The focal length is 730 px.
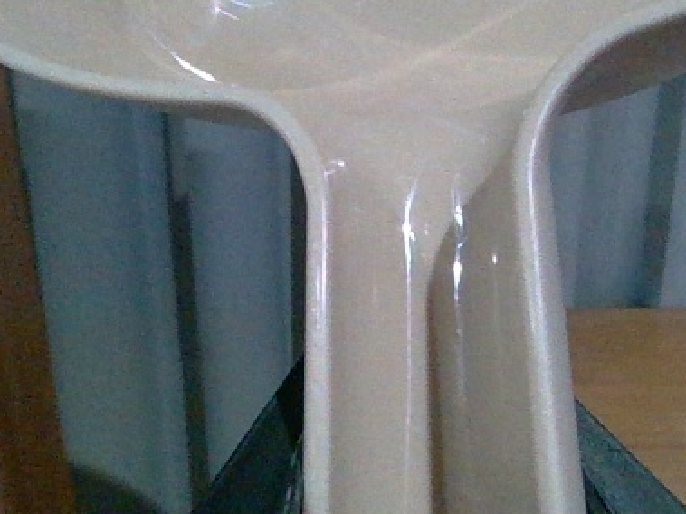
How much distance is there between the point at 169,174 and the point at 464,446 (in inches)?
26.44

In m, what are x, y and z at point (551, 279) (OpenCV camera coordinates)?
(0.021, 0.002, 0.073)

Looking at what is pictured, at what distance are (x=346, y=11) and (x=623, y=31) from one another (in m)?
0.110

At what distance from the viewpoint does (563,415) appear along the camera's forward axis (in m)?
0.070

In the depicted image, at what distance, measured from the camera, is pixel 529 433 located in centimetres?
7.1

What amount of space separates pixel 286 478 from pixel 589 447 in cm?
3.4

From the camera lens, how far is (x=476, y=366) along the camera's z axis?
82mm

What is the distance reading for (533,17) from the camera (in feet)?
0.529

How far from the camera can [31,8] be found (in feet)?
0.538

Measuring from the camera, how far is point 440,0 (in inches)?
6.62

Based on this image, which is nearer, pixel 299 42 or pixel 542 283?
pixel 542 283

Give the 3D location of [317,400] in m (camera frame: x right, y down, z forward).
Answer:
(-0.003, 0.015, 0.077)

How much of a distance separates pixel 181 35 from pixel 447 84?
0.074 m

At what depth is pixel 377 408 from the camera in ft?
0.269

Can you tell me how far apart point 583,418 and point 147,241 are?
0.699 meters

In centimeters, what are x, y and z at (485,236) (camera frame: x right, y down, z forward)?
(1.6, -0.2, 8.3)

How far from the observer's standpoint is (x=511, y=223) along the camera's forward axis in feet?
0.249

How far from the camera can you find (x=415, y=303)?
8.9 centimetres

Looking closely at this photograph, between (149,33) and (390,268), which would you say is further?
(149,33)

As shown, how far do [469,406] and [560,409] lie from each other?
0.014 m
